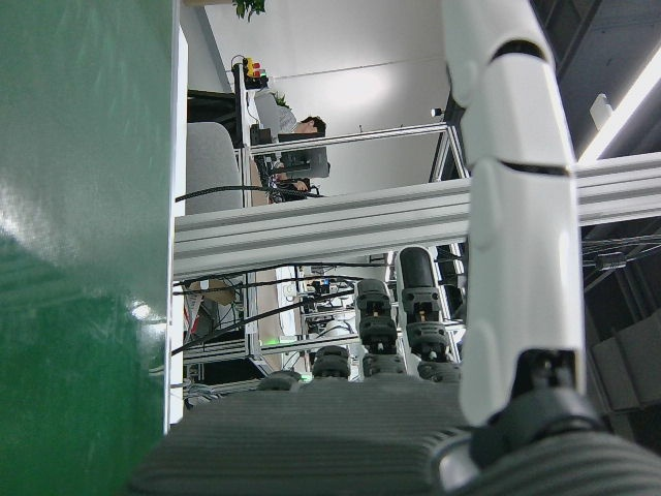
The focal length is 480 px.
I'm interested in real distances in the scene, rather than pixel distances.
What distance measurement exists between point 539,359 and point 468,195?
1.447 feet

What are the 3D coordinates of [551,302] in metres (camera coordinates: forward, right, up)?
(0.065, 0.030, -0.007)

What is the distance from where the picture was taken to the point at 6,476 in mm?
146

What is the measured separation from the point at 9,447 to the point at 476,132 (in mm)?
164

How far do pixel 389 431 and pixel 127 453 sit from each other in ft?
0.64

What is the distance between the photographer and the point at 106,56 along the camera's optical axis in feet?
0.88

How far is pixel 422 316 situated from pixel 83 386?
0.16 m

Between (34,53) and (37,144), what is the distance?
3.9 centimetres

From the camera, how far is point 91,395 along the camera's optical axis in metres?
0.20

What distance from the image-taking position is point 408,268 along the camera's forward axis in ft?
0.87

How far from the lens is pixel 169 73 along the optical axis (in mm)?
410

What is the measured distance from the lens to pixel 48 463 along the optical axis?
16.7 centimetres

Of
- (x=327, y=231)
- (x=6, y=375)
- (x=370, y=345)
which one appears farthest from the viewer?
(x=327, y=231)

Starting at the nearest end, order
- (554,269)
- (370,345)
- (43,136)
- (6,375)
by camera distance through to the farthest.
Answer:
1. (554,269)
2. (6,375)
3. (43,136)
4. (370,345)

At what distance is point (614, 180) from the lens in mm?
468

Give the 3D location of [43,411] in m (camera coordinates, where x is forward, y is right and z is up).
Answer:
(0.169, -0.102, -0.057)

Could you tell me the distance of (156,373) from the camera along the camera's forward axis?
27.7 centimetres

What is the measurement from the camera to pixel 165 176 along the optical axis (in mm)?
357

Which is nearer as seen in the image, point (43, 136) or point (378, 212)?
point (43, 136)

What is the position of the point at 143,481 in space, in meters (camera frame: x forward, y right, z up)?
(0.068, -0.027, -0.033)

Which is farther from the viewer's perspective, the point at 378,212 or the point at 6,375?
the point at 378,212

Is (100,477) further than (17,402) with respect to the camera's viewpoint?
Yes

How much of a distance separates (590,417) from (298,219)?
1.359 feet
